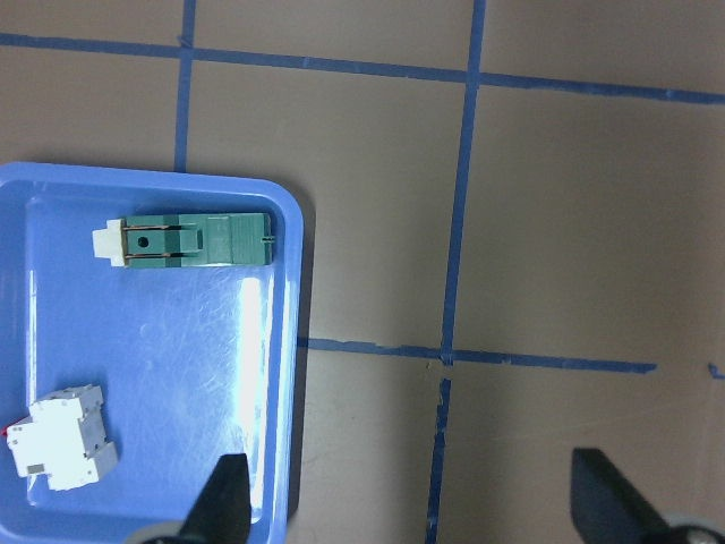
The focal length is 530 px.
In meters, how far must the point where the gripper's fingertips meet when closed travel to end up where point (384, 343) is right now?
0.299

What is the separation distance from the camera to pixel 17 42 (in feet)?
1.437

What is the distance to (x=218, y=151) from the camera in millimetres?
445

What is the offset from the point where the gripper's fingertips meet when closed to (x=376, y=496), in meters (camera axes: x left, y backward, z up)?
(0.003, -0.311, -0.142)

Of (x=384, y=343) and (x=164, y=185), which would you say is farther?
(x=384, y=343)

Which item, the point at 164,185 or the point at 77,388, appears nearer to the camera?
the point at 164,185

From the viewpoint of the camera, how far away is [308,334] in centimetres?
45.8

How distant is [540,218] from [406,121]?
0.464 feet

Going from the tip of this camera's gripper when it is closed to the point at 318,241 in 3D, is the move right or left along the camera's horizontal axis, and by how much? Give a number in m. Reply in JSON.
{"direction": "left", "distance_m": 0.053}

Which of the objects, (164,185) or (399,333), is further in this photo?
(399,333)

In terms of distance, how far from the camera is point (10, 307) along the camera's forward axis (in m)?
0.446

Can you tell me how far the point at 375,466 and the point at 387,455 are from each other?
1.5 centimetres

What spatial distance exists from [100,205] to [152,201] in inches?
1.90

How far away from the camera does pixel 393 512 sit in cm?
47.3

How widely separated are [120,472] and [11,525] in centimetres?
9.9

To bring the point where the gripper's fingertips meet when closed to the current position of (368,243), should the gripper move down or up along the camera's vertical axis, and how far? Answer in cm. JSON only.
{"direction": "up", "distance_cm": 8.4}

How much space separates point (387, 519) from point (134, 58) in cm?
45.7

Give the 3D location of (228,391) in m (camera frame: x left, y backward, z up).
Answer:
(0.121, -0.462, -0.103)

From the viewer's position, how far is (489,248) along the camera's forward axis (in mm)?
452

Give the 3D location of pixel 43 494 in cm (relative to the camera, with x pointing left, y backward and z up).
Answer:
(29.0, -47.1, -19.9)

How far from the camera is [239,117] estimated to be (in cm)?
44.3

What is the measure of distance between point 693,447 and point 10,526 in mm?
604

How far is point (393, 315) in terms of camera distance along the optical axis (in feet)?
1.500

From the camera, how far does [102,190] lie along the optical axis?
1.418 feet

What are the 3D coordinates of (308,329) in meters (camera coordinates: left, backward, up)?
(0.050, -0.458, -0.048)
